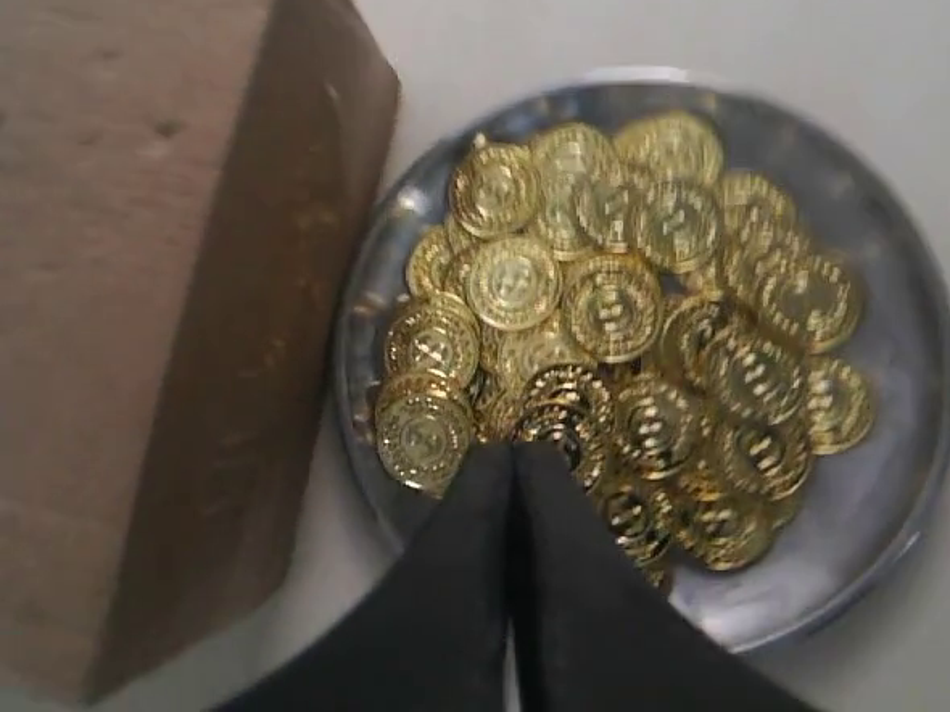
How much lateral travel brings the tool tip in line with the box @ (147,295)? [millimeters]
left by 87
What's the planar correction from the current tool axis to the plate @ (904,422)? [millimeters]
right by 122; down by 56
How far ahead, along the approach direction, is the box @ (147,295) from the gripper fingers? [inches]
2.9
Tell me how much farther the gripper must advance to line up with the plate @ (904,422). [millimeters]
121
